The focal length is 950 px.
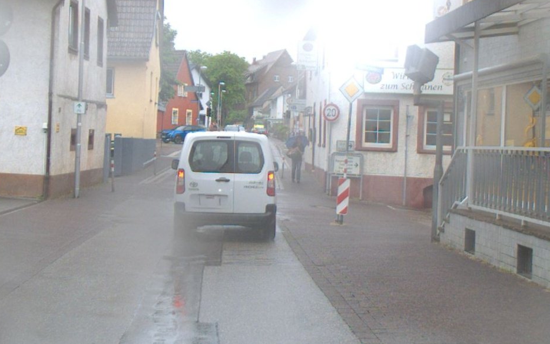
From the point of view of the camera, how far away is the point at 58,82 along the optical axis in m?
23.5

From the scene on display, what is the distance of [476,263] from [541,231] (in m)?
1.85

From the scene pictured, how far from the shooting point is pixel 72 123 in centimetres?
2508

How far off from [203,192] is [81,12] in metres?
11.8

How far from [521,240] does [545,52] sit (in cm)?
451

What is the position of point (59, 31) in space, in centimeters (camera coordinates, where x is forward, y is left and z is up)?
(2345, 538, 335)

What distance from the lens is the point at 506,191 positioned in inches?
500

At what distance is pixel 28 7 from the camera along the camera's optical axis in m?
23.4

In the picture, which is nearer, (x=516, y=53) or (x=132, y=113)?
(x=516, y=53)

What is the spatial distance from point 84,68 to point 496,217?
14.2 m

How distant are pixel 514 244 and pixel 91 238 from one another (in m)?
7.01

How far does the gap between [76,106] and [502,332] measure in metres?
17.8

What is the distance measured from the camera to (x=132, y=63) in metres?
39.3

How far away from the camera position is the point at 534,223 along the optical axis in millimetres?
12182

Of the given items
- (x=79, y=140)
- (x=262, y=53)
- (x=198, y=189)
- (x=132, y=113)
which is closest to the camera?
(x=198, y=189)

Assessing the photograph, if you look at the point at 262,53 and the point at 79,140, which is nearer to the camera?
the point at 262,53

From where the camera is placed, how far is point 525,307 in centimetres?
950

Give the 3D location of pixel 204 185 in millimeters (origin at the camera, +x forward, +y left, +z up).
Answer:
(15723, 1176, -217)

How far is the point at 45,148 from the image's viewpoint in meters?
23.6

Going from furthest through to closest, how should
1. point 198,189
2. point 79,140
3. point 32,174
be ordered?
point 79,140 → point 32,174 → point 198,189

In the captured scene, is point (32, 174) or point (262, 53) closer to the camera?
point (262, 53)

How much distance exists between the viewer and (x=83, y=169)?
2725cm

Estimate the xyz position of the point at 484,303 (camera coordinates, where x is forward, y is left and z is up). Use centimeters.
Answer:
(977, -211, -126)
